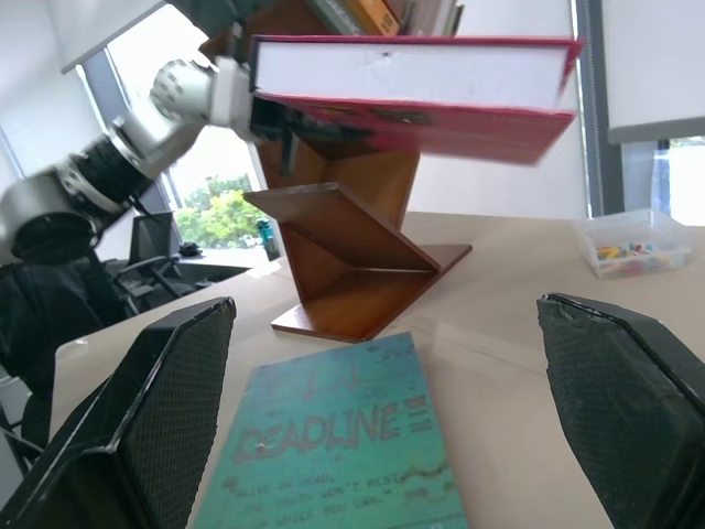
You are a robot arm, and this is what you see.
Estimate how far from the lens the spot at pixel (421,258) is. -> approximately 570 mm
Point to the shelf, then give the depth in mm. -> (353,258), 649 mm
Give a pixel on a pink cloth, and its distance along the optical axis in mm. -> not in this picture
